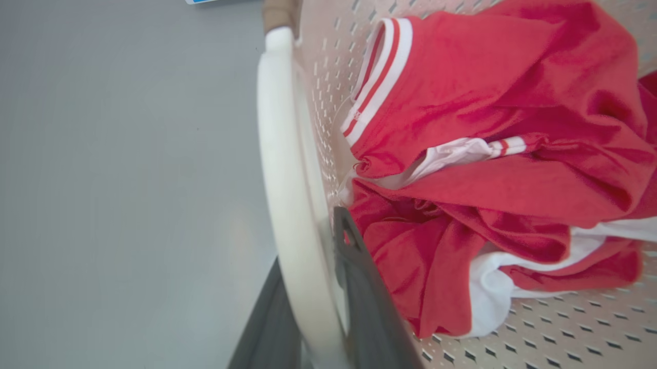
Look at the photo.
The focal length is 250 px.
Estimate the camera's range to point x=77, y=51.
It's about 0.419 m away.
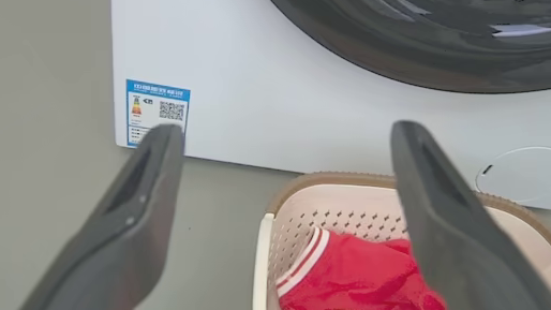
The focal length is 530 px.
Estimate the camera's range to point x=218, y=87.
It's about 0.639 m away.
